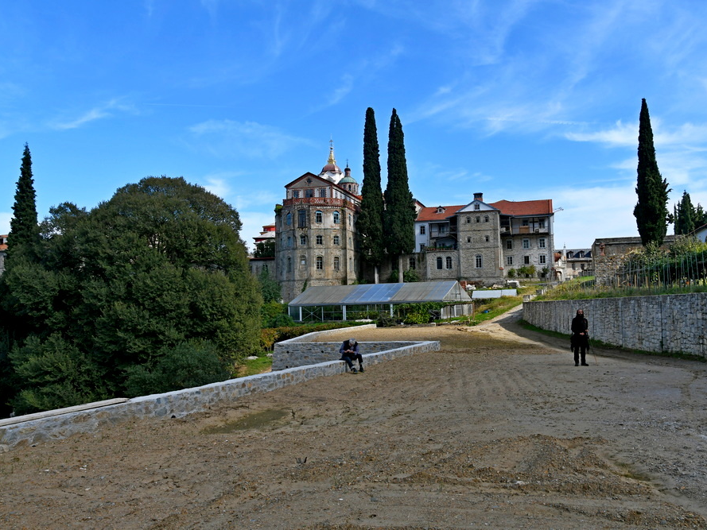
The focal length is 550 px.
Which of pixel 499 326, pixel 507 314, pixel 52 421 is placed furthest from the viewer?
pixel 507 314

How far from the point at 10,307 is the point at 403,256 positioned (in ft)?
160

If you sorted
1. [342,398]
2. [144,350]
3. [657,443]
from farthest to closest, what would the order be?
[144,350], [342,398], [657,443]

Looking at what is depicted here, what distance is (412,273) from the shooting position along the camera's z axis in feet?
219

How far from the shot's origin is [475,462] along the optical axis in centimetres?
594

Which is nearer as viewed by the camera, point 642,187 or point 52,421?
point 52,421

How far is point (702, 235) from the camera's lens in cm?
4570

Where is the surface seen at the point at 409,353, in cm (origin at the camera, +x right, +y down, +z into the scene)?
(209, 329, 2026)

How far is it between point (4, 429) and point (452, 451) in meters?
6.09

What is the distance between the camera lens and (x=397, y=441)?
7.25 metres

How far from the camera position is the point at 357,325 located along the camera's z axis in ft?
141

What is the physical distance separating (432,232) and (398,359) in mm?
54191

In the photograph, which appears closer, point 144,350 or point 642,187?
point 144,350

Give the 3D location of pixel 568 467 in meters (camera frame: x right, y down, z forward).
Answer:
(2.19, 2.07, 5.56)

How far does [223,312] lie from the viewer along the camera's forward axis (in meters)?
21.9

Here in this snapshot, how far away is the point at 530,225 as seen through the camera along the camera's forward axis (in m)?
68.1

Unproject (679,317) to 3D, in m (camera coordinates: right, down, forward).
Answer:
(9.51, 1.53, 15.79)

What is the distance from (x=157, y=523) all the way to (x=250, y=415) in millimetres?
5027

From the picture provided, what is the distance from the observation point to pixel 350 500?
5.14 m

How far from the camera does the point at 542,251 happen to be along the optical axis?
220 ft

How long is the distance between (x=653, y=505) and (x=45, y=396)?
20556mm

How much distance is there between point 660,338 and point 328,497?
605 inches

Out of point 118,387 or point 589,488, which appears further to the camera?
point 118,387
